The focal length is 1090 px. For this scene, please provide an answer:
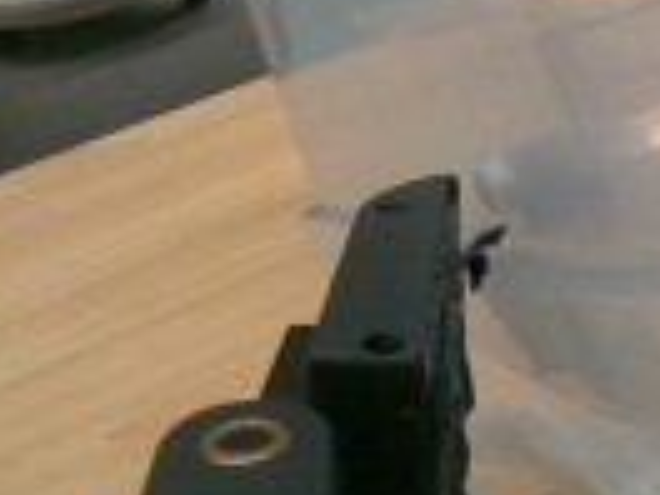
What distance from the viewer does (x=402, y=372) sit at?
7.8 cm

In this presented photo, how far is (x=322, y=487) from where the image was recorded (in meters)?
0.070

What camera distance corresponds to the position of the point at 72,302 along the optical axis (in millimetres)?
417

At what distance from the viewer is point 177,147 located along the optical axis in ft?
1.584

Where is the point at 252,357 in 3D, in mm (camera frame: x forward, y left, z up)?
(371, 24, -36)

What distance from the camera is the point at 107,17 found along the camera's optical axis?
1992 millimetres

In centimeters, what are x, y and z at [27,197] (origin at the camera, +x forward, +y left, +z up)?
(47.6, 12.3, 2.1)

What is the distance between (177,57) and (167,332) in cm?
147.9

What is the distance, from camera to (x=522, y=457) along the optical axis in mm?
306

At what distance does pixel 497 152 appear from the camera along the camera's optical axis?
0.502 ft

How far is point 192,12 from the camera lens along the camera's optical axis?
1.939 m

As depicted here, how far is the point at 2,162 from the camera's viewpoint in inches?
65.84

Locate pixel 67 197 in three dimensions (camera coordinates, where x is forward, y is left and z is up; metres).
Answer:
(0.471, 0.106, 0.021)
